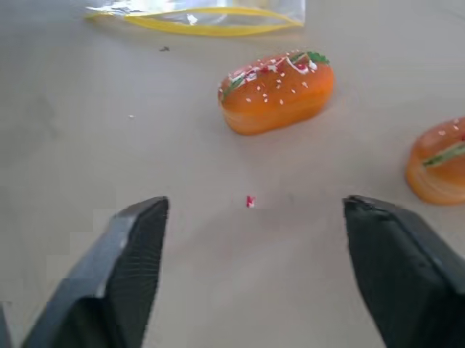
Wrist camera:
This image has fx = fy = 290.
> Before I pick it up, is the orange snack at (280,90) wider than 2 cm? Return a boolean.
True
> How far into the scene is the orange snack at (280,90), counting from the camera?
It's 18.0 cm away.
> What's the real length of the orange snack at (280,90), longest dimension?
That's around 7.8 cm.
